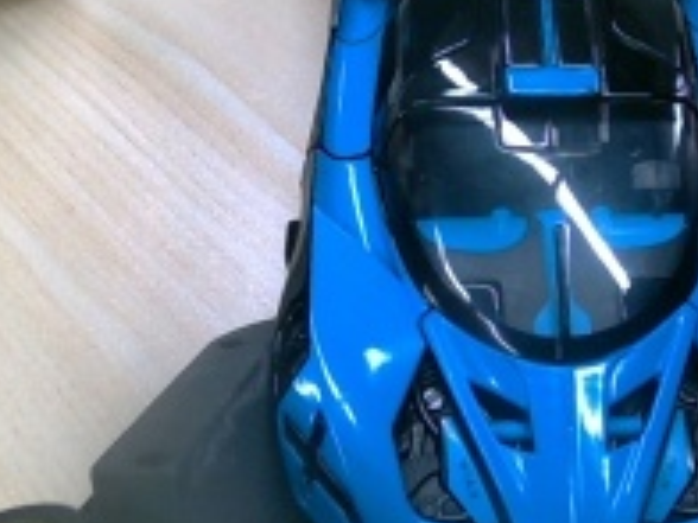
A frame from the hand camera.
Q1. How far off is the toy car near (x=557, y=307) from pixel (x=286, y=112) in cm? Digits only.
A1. 8.2

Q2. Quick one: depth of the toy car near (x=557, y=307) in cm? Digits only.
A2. 7.7

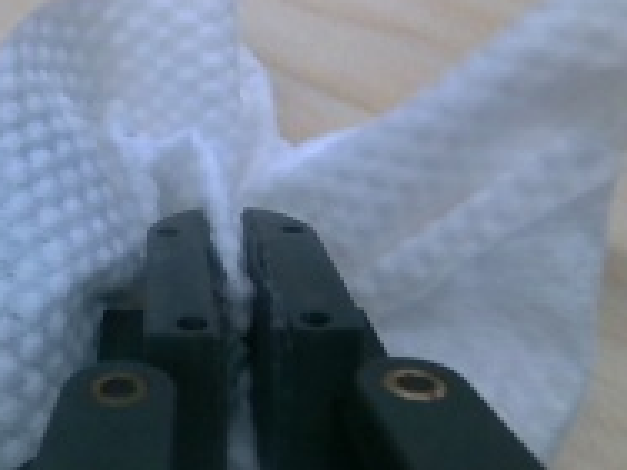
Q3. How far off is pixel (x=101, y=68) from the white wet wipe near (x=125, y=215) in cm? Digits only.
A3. 2.0

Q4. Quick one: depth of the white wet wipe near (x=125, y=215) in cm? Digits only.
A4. 8.2

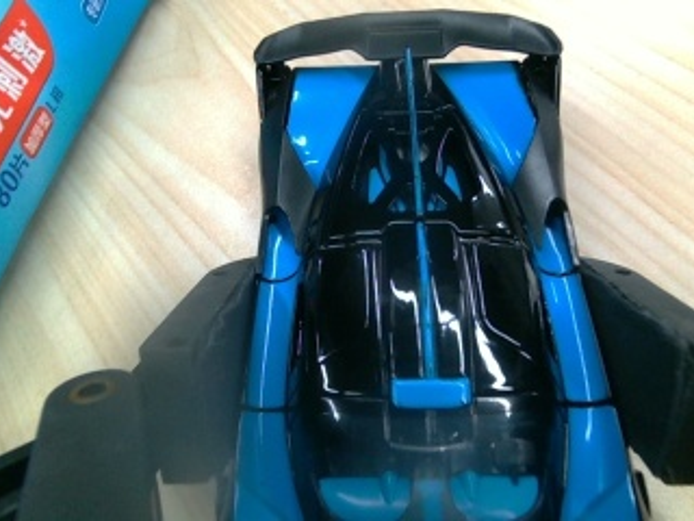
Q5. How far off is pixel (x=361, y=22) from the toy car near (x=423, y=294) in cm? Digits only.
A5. 5.6

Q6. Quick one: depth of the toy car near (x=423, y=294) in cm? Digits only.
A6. 7.6

